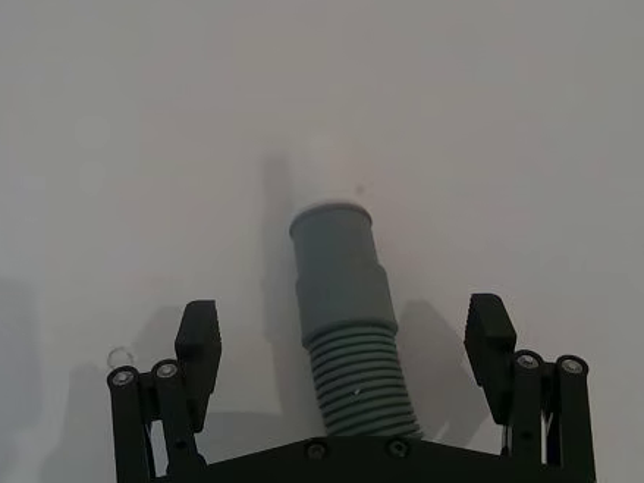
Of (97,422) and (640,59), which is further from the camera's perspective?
(640,59)

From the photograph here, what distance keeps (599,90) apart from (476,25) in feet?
0.18

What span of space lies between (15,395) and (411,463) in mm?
122

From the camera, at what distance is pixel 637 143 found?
0.22 meters

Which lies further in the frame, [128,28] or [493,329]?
[128,28]

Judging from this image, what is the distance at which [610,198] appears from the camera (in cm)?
20.6

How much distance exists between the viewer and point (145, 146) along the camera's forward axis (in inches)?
7.82

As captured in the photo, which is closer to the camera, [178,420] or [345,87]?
[178,420]

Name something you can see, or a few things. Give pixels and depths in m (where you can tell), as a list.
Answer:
- cuff [339,264]
- table [34,116]: 0.201 m

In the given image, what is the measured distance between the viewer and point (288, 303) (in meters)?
0.18

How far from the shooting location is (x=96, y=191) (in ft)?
0.62

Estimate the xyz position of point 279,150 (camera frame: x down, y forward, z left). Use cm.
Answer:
(-3.2, 20.2, 1.5)

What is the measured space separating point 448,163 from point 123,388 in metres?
0.13

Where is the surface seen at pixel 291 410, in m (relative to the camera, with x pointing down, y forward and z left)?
(0.050, 0.171, 0.009)

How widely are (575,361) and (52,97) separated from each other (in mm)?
188

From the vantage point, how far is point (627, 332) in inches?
7.28

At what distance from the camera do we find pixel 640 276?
194 mm

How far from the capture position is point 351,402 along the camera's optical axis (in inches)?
6.00
